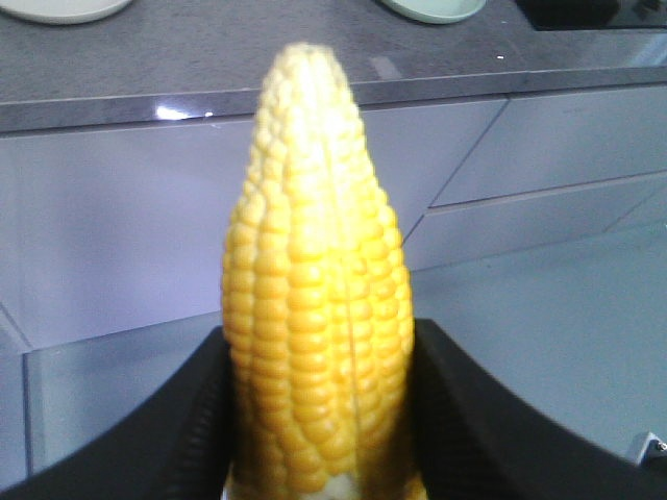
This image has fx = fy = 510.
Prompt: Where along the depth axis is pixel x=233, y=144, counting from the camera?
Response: 69 cm.

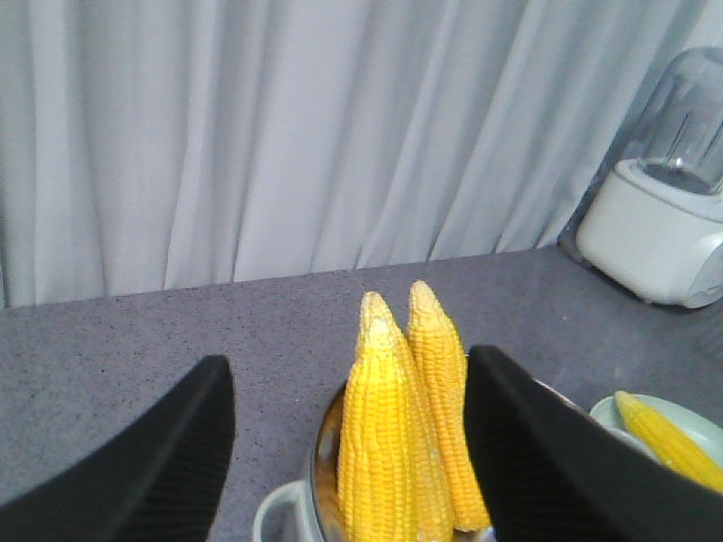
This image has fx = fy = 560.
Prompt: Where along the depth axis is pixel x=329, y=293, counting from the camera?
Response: 73 cm.

